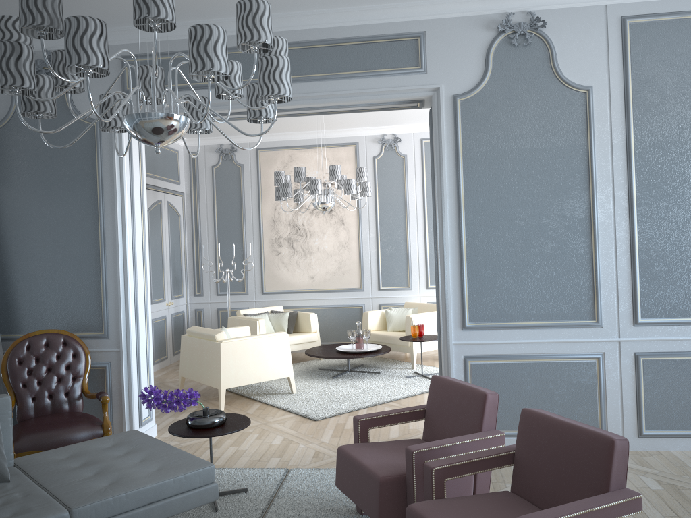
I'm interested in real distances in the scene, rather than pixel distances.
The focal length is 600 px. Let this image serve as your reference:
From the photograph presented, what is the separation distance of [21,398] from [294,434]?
173 cm

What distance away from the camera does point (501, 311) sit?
364cm

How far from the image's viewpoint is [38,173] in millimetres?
3981

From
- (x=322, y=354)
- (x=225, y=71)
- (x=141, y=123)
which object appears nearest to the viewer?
(x=225, y=71)

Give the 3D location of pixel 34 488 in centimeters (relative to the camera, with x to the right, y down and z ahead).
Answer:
(-122, 94, 235)

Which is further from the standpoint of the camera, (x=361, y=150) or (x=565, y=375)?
(x=361, y=150)

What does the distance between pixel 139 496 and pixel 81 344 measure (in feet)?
5.94

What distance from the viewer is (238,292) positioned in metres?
7.56

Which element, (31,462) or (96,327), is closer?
(31,462)

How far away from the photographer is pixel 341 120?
22.5ft

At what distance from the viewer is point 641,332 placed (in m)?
3.55

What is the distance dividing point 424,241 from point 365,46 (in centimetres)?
385

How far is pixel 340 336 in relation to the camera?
7.42m

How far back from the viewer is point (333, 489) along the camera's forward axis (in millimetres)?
3117

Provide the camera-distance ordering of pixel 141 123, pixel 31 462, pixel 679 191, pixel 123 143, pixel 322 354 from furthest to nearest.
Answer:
1. pixel 322 354
2. pixel 123 143
3. pixel 679 191
4. pixel 31 462
5. pixel 141 123

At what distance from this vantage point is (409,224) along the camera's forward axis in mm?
7323

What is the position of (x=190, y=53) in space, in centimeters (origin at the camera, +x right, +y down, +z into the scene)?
(-45, -57, 174)

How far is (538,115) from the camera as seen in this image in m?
3.61

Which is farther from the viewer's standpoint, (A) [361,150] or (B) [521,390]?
(A) [361,150]

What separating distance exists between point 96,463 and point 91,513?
1.49 feet

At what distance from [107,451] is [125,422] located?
1.19 metres

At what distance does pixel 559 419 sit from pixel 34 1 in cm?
213

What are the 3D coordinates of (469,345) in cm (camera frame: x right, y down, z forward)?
(76, 59, 366)
